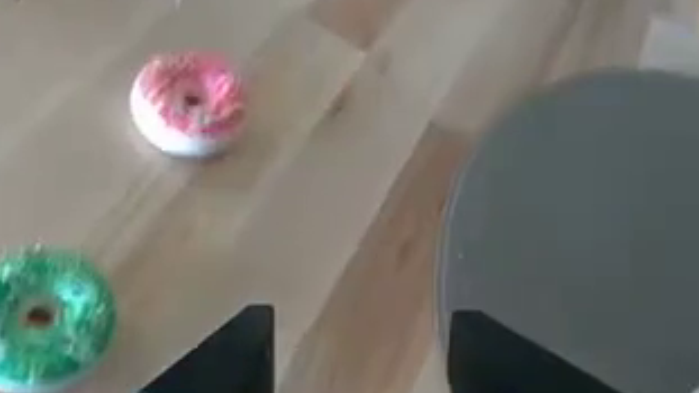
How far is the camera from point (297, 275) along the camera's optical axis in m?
0.279

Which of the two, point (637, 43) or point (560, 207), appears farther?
point (637, 43)

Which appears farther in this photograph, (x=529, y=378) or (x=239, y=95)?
(x=239, y=95)

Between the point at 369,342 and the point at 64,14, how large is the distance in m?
0.200

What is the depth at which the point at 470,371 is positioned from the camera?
0.095 m

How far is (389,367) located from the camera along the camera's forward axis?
0.267 meters

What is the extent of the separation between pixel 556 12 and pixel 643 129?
0.092 m

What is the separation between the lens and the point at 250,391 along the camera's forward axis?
78 mm

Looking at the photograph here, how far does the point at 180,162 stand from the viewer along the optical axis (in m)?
0.294

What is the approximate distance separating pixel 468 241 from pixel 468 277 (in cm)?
1.8

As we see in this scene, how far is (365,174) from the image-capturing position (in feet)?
1.049

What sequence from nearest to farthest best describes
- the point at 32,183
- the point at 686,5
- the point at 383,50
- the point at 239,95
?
1. the point at 32,183
2. the point at 239,95
3. the point at 383,50
4. the point at 686,5

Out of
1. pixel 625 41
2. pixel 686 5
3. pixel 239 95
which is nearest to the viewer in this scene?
pixel 239 95

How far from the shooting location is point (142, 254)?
0.263m

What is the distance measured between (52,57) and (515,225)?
0.703 feet

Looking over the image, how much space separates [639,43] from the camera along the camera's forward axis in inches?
17.65

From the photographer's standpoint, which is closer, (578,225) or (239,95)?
(239,95)

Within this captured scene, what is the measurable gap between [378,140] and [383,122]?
12mm

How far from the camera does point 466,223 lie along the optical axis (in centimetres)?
31.9

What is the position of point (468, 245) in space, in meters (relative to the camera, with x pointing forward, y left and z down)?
(0.313, -0.050, 0.021)

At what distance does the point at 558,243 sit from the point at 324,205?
10.8cm

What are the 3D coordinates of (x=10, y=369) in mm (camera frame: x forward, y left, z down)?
(210, 102, 52)

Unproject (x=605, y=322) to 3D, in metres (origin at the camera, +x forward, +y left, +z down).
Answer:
(0.310, -0.107, 0.053)
